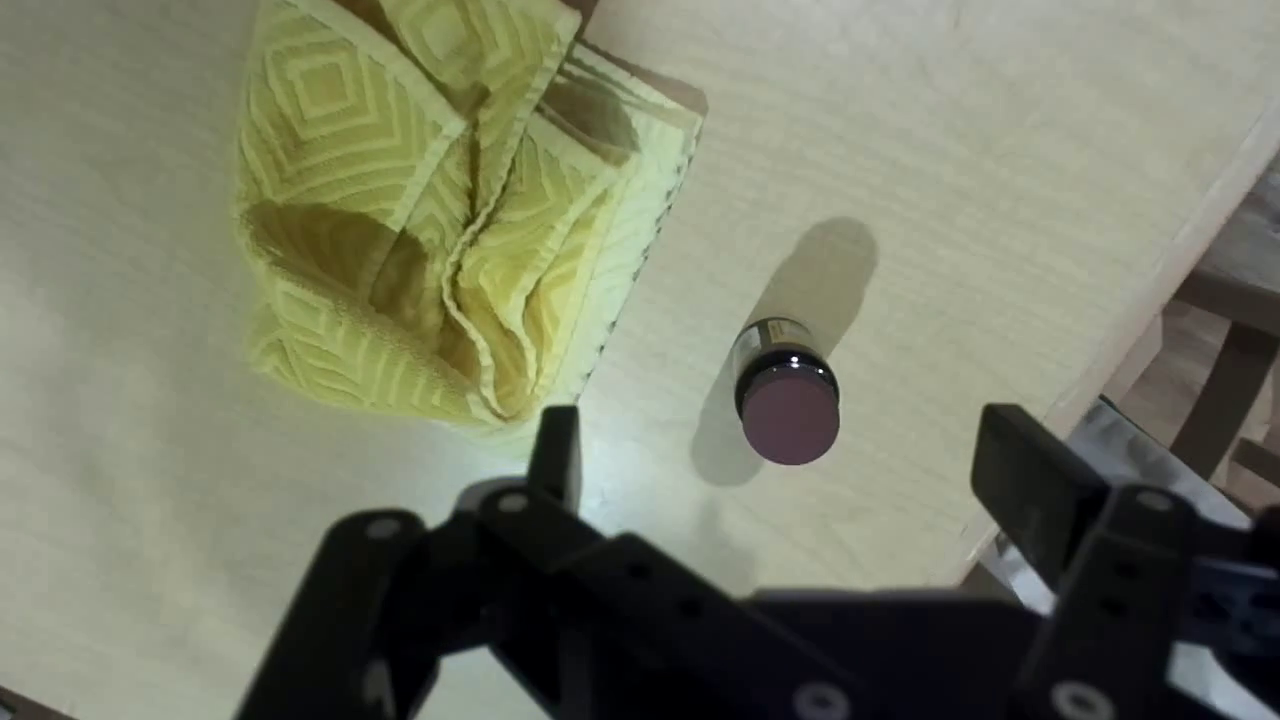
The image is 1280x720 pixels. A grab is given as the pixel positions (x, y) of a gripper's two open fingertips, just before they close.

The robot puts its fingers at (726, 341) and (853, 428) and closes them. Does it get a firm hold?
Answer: Yes

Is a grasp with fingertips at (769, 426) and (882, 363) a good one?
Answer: No

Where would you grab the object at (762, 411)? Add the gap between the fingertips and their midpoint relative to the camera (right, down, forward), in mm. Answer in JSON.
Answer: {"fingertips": [[713, 412], [856, 373]], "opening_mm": 65, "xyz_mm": [62, 14, 327]}

